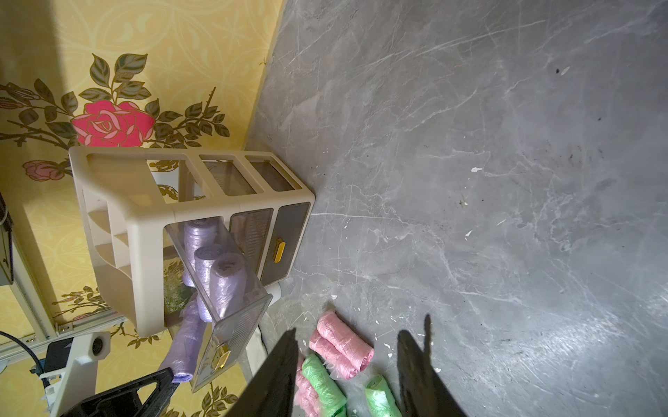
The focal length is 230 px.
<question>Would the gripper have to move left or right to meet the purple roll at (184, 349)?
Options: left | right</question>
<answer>left</answer>
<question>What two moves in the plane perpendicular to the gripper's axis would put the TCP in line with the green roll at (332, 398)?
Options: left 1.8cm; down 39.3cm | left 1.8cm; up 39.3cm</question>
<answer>left 1.8cm; down 39.3cm</answer>
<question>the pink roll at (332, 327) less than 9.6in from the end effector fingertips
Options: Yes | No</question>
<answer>No</answer>
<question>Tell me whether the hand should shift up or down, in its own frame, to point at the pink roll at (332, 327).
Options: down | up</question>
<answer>down</answer>
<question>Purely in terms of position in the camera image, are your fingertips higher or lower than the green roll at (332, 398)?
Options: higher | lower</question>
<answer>higher</answer>
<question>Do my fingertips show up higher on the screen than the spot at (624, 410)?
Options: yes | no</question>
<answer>yes</answer>
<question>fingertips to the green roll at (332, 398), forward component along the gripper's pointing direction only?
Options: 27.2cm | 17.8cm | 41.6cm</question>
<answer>17.8cm</answer>
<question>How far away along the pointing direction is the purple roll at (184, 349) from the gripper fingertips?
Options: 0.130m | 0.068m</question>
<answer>0.130m</answer>
